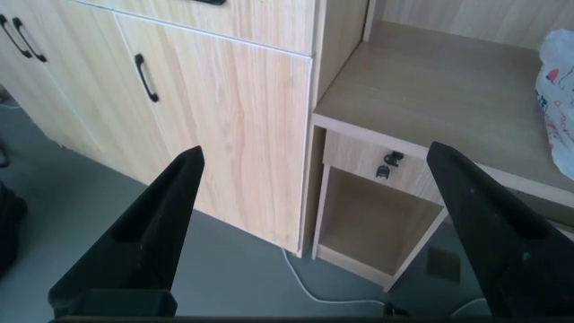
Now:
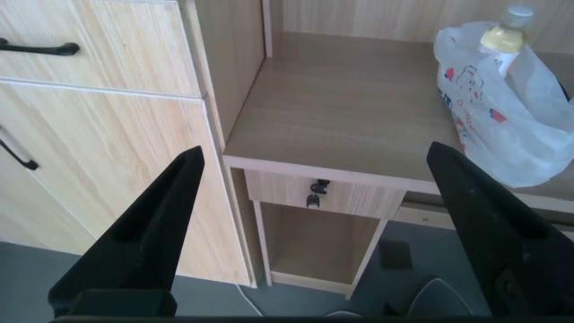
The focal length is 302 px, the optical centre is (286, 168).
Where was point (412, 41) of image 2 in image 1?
[514, 46]
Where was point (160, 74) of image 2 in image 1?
[282, 29]
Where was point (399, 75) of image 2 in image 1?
[493, 75]
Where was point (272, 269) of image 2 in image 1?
[319, 242]
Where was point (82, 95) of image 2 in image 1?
[214, 41]
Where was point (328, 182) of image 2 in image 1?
[402, 156]
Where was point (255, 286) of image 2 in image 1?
[300, 256]
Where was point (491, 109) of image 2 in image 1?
out of view
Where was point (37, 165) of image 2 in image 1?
[157, 98]
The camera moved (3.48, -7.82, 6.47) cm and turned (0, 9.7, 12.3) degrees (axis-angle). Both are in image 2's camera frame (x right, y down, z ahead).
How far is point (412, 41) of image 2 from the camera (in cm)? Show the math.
Same point in image 1: (514, 46)
Lens distortion: small
Without the rotation = (514, 46) rotated by (0, -9.7, -12.3) degrees = (416, 21)
Disparity in y = 21 − 41 = -20 px
Pixels from centre = 21 − 168 = -147 px
Depth = (focal length × move down − pixels from centre × move ahead) ÷ disparity = (302 × (-7.82) − (-147) × 6.47) ÷ (-20) = (-2361.64 − (-951.09)) ÷ (-20) = -1410.55 ÷ (-20) = 70.5 cm
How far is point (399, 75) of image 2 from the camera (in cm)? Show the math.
Same point in image 1: (493, 75)
Lens distortion: small
Without the rotation = (493, 75) rotated by (0, -9.7, -12.3) degrees = (404, 50)
Disparity in y = 50 − 75 = -25 px
Pixels from centre = 50 − 168 = -118 px
Depth = (focal length × move down − pixels from centre × move ahead) ÷ disparity = (302 × (-7.82) − (-118) × 6.47) ÷ (-25) = (-2361.64 − (-763.46)) ÷ (-25) = -1598.18 ÷ (-25) = 63.9 cm
